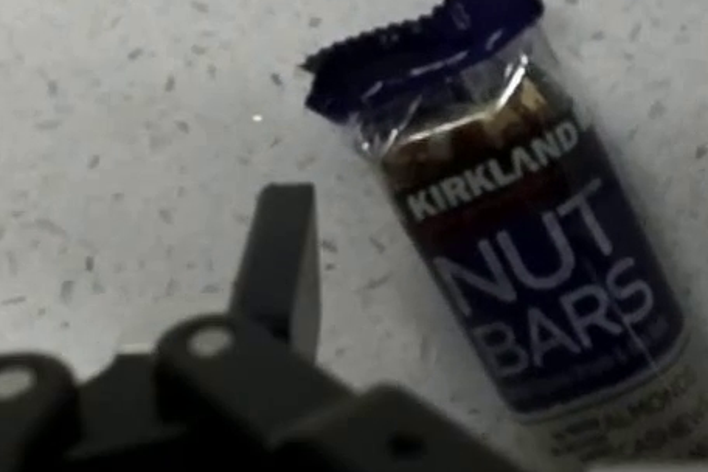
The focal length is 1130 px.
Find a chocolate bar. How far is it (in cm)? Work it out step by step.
Position in the image: (441, 89)
Opposite edges: (442, 294), (627, 199)
Apparent size = sqrt((627 - 442)^2 + (294 - 199)^2) = 208 px
Physical size ≈ 3.5 cm
Depth = focal length * physical size / apparent size = 1130 * 3.5 / 208 = 19.0 cm
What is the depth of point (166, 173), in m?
0.207
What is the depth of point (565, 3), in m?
0.195
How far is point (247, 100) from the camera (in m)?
0.202
